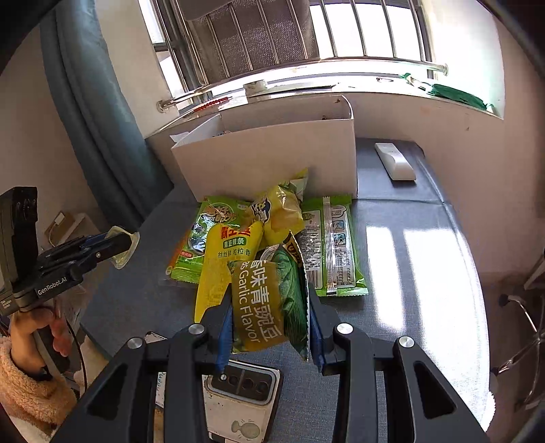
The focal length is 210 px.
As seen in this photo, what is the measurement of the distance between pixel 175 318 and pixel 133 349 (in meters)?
0.177

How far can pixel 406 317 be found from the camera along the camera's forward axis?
0.507 ft

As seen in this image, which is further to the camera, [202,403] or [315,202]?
[315,202]

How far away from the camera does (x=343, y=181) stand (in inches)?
10.55

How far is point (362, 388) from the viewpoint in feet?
0.148

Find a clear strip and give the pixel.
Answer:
(332, 245)

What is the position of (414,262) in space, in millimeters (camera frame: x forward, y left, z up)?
(190, -161, -29)

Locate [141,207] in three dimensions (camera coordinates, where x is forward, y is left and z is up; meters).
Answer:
(0.706, 0.494, 0.110)

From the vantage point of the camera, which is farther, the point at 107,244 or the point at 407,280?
the point at 407,280

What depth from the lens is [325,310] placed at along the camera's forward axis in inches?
3.44

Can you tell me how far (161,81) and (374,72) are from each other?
3.249 feet

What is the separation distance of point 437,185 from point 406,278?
206 mm

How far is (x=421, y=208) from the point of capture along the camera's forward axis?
0.780 feet

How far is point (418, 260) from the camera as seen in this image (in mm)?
190

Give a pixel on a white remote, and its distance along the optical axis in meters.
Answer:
(394, 162), 0.287 meters

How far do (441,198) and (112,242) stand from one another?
1.417 feet

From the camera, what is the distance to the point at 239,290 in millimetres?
98

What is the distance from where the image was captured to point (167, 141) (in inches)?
24.56

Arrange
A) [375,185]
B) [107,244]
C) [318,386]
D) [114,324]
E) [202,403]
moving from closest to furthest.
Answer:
[202,403]
[318,386]
[107,244]
[114,324]
[375,185]

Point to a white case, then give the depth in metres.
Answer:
[238,399], 0.133 metres
